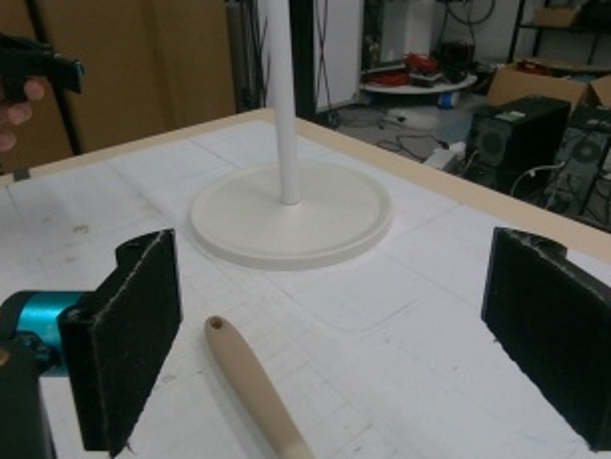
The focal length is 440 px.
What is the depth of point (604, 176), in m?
1.79
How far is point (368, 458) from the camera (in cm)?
23.2
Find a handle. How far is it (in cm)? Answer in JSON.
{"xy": [258, 394], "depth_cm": 25.0}
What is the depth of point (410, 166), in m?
0.55
